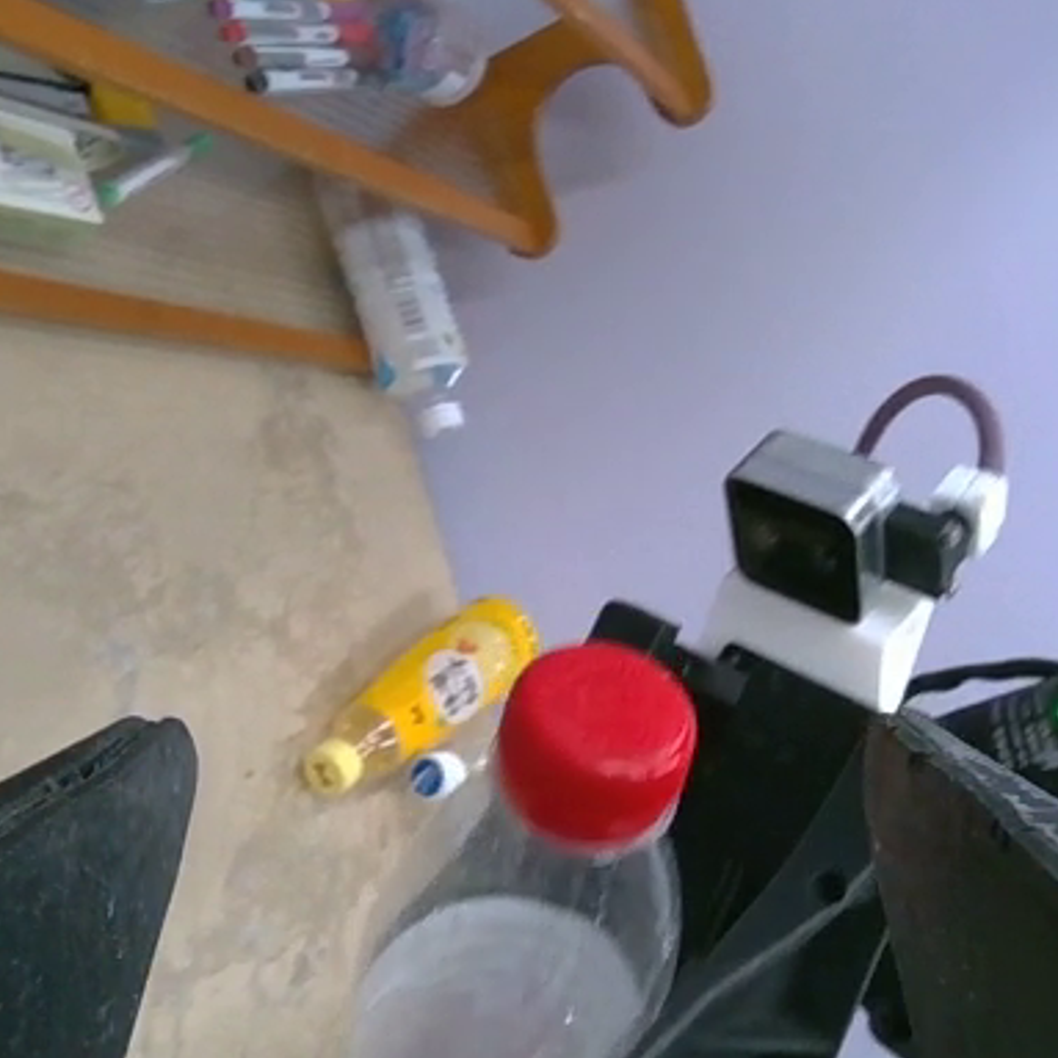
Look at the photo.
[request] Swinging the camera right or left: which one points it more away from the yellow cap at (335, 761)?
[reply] Right
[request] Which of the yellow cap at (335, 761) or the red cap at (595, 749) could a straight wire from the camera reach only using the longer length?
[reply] The yellow cap
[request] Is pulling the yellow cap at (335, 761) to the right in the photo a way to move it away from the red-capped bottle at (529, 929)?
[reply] No
